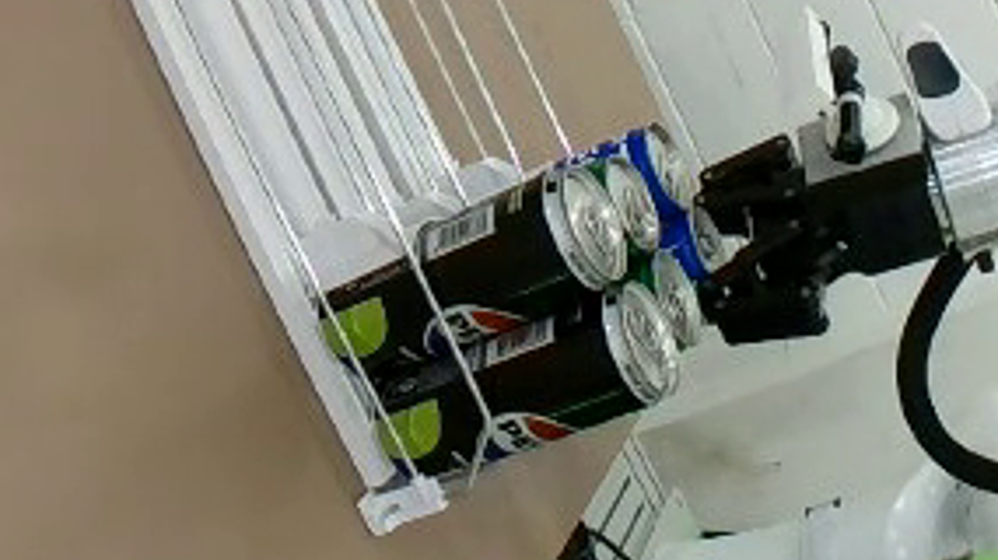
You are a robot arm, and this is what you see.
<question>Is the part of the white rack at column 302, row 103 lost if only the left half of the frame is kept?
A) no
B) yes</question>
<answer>A) no</answer>
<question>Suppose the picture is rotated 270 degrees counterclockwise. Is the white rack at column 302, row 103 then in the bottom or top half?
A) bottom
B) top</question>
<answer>B) top</answer>
